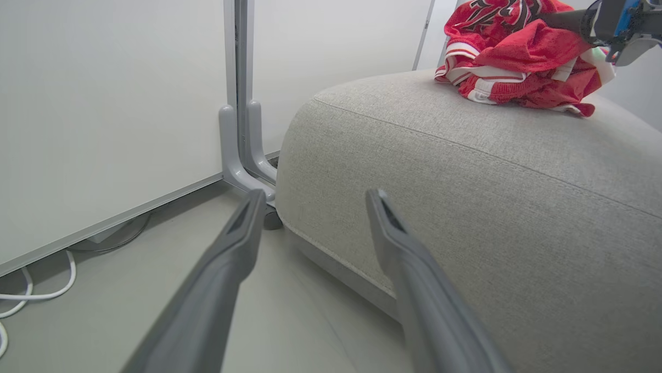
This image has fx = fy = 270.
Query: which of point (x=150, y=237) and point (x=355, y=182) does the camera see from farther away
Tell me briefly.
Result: Point (x=150, y=237) is farther.
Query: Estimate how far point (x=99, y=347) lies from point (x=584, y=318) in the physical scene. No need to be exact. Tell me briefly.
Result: approx 584 mm
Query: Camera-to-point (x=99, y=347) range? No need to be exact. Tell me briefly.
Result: The camera is 365 mm from point (x=99, y=347).
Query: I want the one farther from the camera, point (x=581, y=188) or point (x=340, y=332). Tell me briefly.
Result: Point (x=340, y=332).
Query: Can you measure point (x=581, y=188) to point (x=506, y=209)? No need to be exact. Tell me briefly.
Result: Straight line: 63 mm.
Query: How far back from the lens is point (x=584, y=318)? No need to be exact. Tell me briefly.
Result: Maybe 240 mm.
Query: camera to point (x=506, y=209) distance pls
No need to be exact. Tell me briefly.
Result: 256 mm, roughly.
